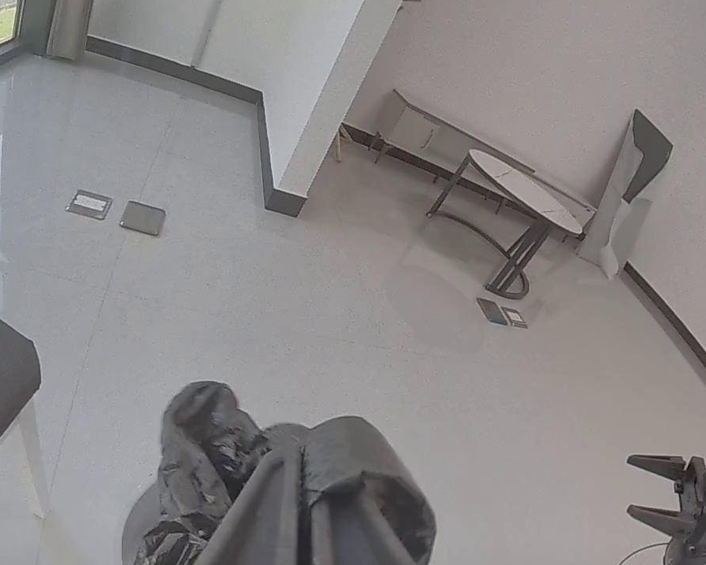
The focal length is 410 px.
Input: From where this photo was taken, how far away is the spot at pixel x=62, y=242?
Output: The camera sees the spot at pixel x=62, y=242 at a depth of 0.88 meters.
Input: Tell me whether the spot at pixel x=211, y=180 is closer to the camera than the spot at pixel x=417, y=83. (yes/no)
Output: yes
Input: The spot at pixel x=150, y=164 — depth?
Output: The distance from the camera to the spot at pixel x=150, y=164 comes out to 1.32 meters.
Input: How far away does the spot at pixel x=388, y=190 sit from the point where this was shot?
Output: From the viewpoint of this photo, the spot at pixel x=388, y=190 is 2.26 meters away.
